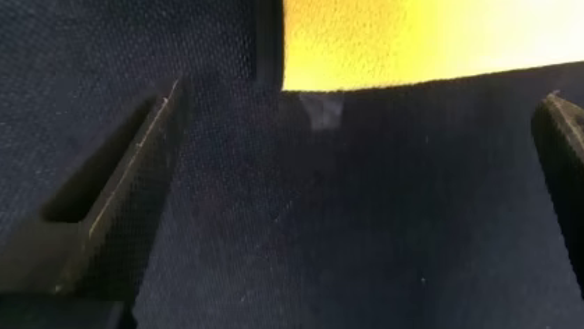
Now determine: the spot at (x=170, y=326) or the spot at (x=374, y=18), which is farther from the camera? The spot at (x=170, y=326)
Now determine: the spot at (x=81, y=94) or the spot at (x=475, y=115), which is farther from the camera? The spot at (x=475, y=115)
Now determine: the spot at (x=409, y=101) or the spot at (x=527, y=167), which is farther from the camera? The spot at (x=527, y=167)
